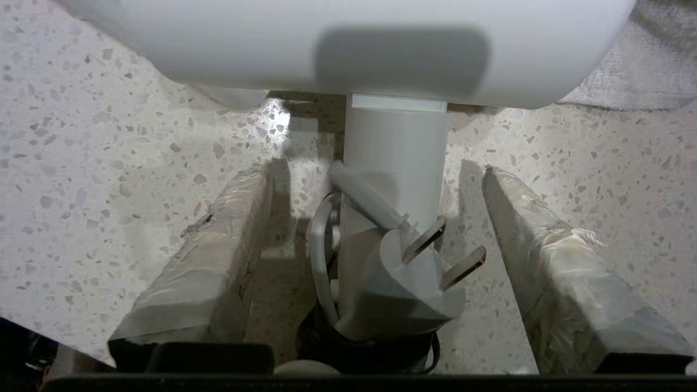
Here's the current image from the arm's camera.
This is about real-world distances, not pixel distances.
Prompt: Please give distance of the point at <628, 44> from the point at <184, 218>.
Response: 217 mm.

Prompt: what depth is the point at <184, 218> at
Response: 163 mm.

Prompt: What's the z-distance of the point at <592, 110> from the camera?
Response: 162 mm.

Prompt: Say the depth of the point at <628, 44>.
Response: 156 mm.

